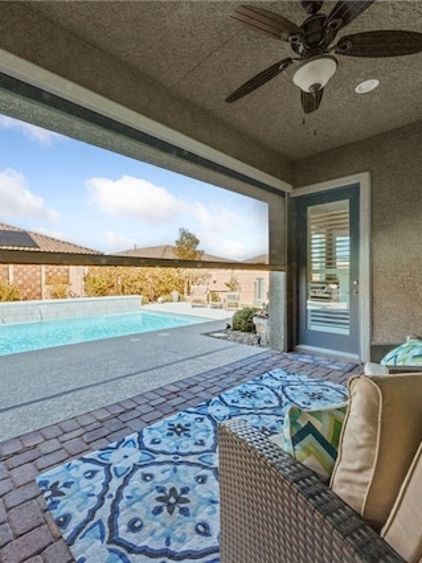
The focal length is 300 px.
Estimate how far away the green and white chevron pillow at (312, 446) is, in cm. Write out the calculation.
Endpoints: (325, 406), (325, 480)
Actual span ~ 23.6 cm
Span in pixels = 480 - 406 = 74 px
Distance from the camera = focal length * actual span / span in pixels = 300 * 23.6 / 74 = 95.7 cm
